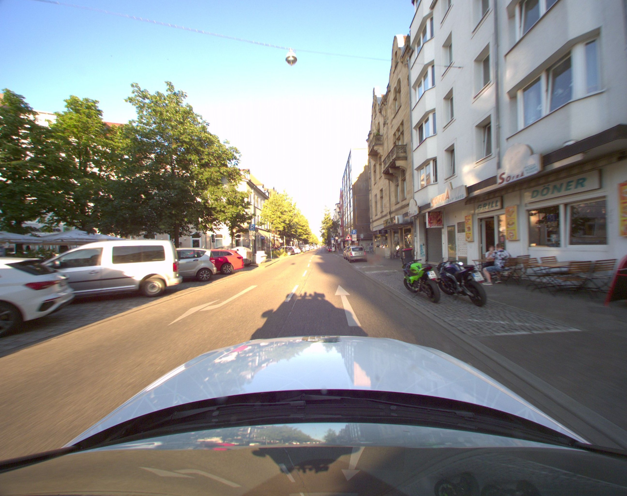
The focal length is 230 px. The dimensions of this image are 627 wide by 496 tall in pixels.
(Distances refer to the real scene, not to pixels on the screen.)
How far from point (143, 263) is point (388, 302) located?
295 inches

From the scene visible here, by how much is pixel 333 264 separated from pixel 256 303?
46.9ft

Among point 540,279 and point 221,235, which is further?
point 221,235

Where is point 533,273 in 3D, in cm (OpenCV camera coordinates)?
(598, 73, 650)

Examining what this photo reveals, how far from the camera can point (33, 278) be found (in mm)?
4424

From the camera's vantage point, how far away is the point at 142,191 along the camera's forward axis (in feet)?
40.6

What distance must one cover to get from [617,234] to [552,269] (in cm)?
205

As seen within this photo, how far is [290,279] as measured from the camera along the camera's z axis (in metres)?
11.3

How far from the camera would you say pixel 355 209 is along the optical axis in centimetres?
5184

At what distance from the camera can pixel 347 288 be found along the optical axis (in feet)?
28.8

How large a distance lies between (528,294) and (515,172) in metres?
3.49

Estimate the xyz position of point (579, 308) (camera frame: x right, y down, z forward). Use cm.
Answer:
(539, 125, 483)

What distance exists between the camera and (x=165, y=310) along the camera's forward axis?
597cm

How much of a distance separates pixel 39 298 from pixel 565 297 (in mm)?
11290

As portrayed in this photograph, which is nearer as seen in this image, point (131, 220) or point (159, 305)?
point (159, 305)

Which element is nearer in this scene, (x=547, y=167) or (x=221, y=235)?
(x=547, y=167)

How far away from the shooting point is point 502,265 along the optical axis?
750 centimetres

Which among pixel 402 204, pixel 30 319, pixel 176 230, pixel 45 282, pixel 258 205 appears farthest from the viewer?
pixel 258 205

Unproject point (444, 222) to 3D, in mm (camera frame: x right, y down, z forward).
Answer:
(7146, -1364, 13269)

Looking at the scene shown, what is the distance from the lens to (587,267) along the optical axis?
18.1 ft

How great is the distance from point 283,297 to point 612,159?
346 inches

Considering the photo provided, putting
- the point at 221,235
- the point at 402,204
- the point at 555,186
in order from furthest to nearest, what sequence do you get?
1. the point at 221,235
2. the point at 402,204
3. the point at 555,186

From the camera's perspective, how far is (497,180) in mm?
7570
